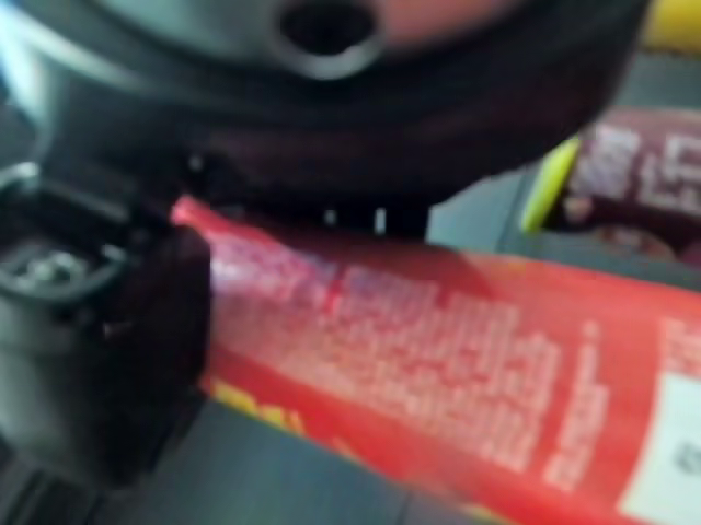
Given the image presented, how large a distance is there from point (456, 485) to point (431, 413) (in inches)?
0.65

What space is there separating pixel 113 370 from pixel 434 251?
80 mm

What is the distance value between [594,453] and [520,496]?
0.017 meters

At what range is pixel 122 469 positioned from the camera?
0.264 ft

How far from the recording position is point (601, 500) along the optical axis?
2.48 inches

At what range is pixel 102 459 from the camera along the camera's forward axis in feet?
0.252

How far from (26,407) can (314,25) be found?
0.291 feet

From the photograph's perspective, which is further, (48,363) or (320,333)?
(320,333)

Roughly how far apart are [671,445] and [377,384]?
0.058 metres

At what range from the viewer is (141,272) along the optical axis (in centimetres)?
6.1

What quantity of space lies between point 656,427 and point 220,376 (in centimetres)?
9.9

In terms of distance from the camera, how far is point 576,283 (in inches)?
3.24

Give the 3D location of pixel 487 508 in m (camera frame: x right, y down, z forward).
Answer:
(0.030, 0.051, 0.071)

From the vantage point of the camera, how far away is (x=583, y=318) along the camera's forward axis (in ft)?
0.248

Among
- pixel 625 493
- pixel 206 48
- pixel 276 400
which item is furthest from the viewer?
pixel 276 400

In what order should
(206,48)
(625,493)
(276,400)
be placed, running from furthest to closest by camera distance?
(276,400), (625,493), (206,48)

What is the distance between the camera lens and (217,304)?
9.2 cm

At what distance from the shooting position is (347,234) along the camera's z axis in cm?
9.8

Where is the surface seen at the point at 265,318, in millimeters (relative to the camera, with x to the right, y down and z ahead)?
(-22, 12, 88)

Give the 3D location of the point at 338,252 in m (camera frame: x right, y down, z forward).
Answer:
(-0.003, -0.006, 0.093)

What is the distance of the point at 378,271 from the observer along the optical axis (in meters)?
0.089

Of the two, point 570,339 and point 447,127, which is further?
point 570,339

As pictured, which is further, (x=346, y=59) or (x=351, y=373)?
(x=351, y=373)
